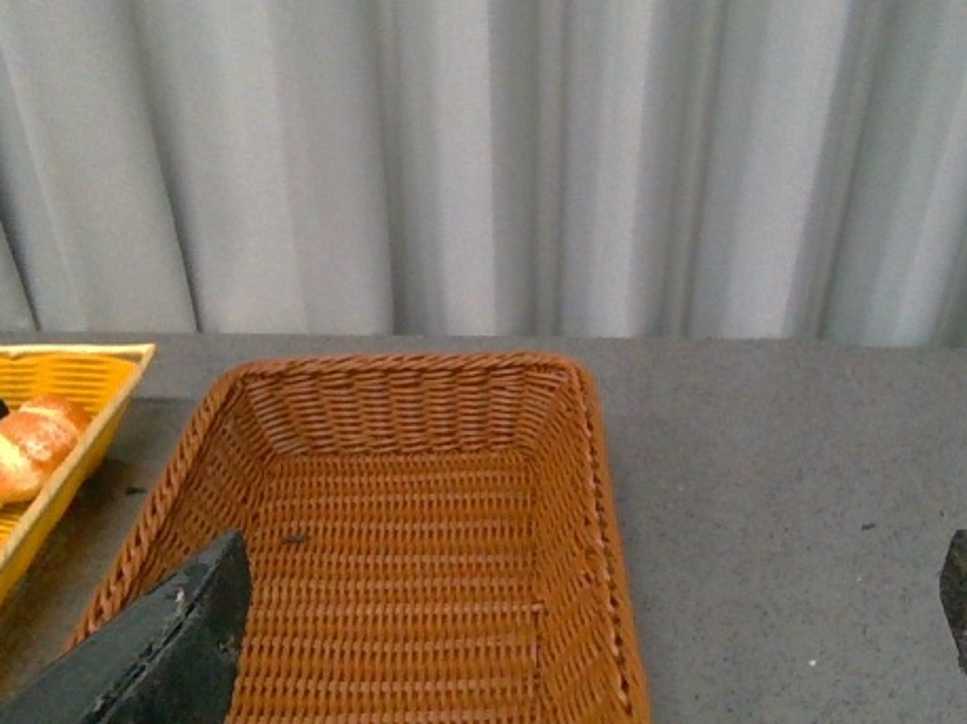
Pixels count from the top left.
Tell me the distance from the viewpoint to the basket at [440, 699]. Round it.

15 inches

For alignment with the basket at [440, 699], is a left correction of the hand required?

yes

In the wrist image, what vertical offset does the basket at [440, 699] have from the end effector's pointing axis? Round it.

10 inches down

